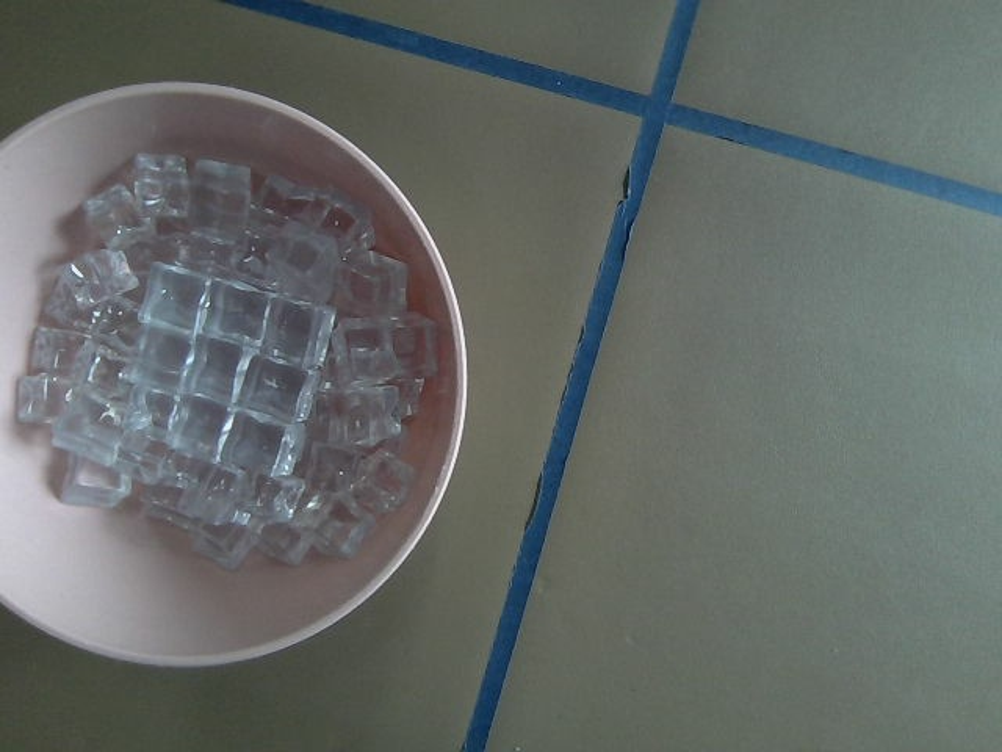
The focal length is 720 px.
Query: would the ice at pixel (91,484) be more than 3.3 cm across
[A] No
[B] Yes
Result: A
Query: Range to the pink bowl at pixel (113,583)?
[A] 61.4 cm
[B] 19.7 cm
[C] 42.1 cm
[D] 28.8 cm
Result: D
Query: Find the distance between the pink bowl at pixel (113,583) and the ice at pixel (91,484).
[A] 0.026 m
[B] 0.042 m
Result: B
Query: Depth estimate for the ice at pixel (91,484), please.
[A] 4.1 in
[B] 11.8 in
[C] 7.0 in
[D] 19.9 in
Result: B
